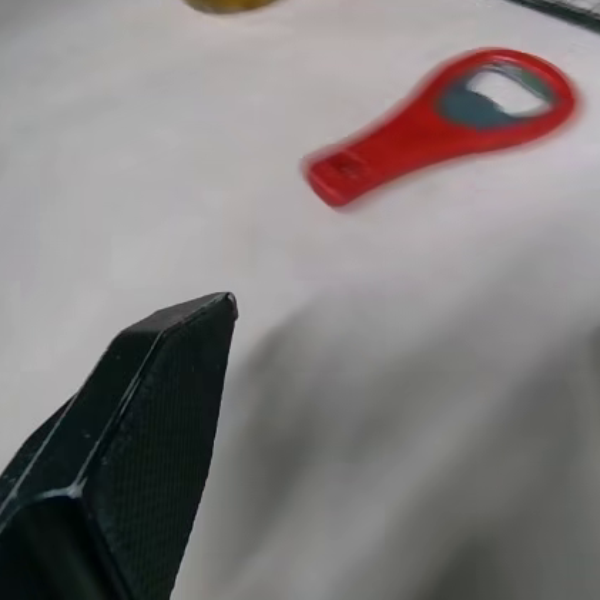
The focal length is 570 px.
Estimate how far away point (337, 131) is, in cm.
17.8
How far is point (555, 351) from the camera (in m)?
0.123
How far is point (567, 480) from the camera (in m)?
0.107
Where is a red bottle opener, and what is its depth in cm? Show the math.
Pixel: (446, 121)
Endpoints: (305, 163), (563, 75)
Apparent span = √((563 − 305)² + (163 − 75)²) = 273 px
Physical span ≈ 8.6 cm
Depth = focal length × physical span ÷ apparent span = 570 × 8.6 ÷ 273 = 18.0 cm
